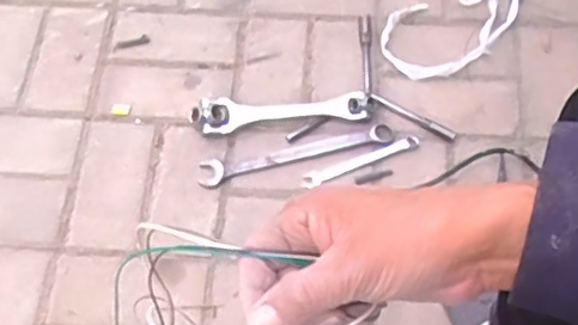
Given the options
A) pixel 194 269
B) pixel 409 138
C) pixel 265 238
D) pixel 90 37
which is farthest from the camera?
pixel 90 37

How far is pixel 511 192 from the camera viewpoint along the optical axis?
1.062ft

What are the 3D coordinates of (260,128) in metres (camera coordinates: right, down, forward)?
(-0.039, -0.046, 0.956)

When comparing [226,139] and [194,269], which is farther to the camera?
[226,139]

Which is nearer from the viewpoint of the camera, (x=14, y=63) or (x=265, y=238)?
(x=265, y=238)

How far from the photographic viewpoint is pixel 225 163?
93.2cm

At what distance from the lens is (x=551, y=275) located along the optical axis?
1.084 feet

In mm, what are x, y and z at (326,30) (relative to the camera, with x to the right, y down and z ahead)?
(56, -199, 1063)

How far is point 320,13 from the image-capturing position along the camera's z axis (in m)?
1.075

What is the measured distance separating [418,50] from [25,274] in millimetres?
621

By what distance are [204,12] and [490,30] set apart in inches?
16.82

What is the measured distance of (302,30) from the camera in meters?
1.041

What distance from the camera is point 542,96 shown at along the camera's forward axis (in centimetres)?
100.1

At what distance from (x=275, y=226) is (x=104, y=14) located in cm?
81.5

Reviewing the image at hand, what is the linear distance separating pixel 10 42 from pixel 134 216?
13.87 inches

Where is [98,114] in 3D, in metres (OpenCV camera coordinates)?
(-0.269, -0.068, 0.987)

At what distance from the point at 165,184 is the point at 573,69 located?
61.1cm

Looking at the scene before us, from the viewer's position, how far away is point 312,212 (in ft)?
1.130

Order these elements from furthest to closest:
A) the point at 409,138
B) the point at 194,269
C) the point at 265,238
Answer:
the point at 409,138 > the point at 194,269 > the point at 265,238

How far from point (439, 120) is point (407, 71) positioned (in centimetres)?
9.7

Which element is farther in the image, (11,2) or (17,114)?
(11,2)

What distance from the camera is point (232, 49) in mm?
1037

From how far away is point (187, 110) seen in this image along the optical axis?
0.984 m
